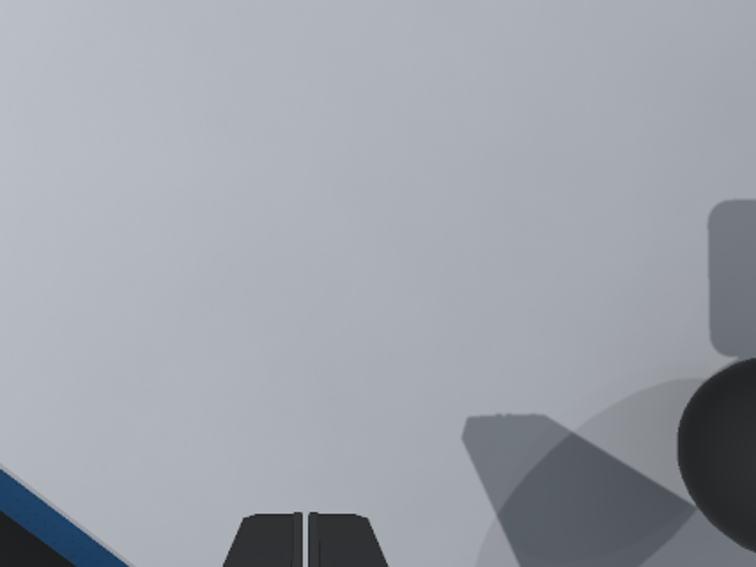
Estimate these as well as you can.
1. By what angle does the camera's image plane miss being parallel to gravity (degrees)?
66
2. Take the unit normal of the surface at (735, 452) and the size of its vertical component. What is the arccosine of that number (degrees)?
77
